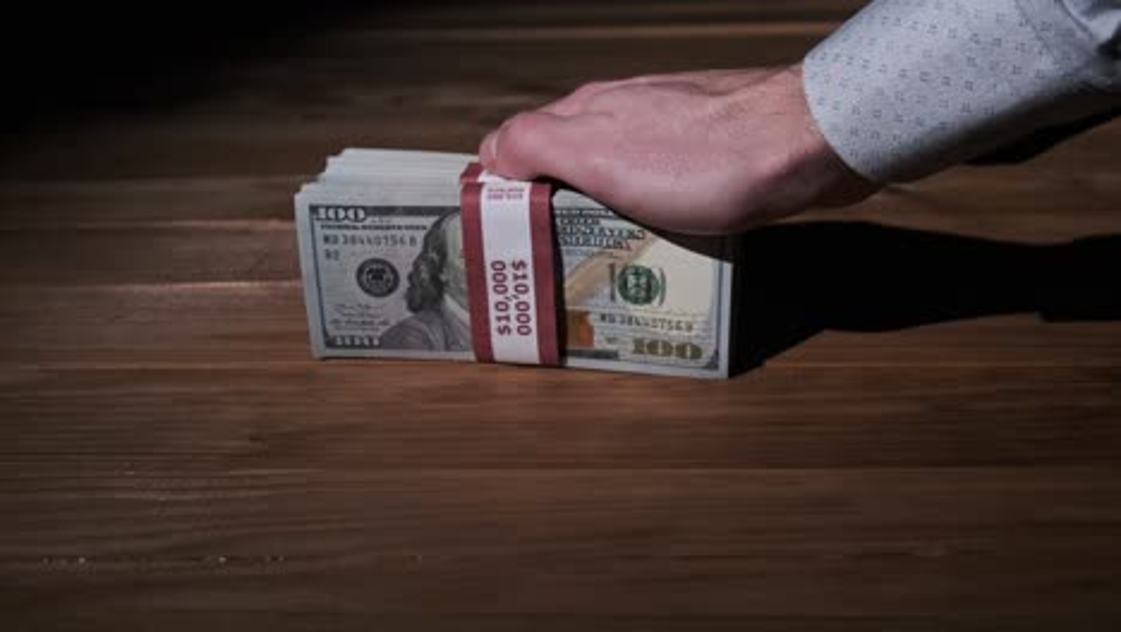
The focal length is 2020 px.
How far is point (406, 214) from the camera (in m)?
0.716
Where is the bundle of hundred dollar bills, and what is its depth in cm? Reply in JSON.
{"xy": [429, 298], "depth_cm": 73.0}
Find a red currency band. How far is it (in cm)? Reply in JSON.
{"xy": [504, 269], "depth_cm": 71.5}
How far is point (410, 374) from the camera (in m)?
0.736
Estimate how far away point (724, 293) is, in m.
0.707
